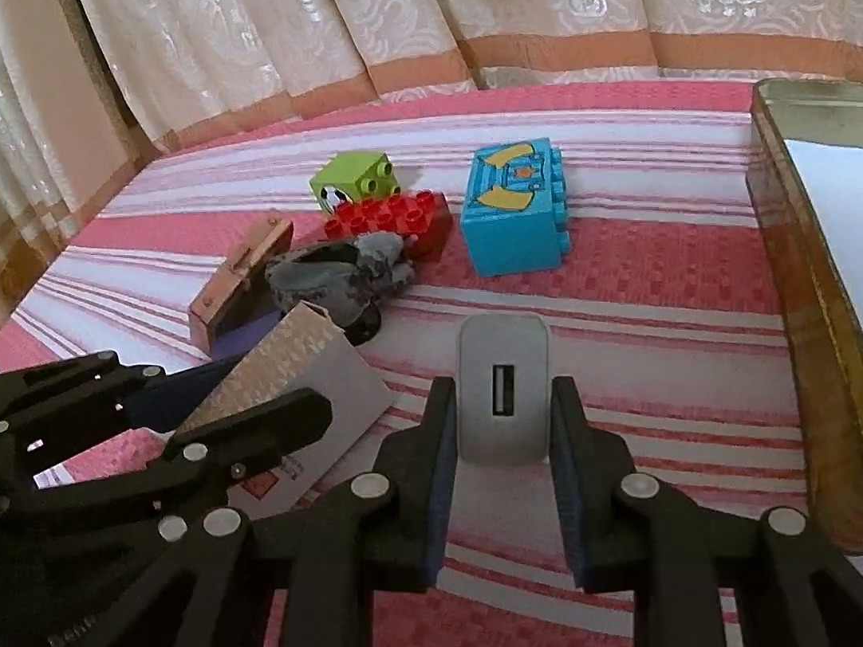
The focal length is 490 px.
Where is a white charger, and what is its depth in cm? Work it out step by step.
Location: (503, 390)
Edge pixels: (503, 311), (503, 464)
Span in the image = 464 − 311 = 153 px
Physical span ≈ 3.7 cm
Distance from the camera = focal length × physical span / span in the image = 490 × 3.7 / 153 = 11.8 cm
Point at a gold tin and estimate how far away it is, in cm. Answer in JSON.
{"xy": [813, 323], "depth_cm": 12.5}
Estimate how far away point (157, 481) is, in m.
0.086
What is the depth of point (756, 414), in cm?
13.9
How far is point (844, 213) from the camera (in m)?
0.182
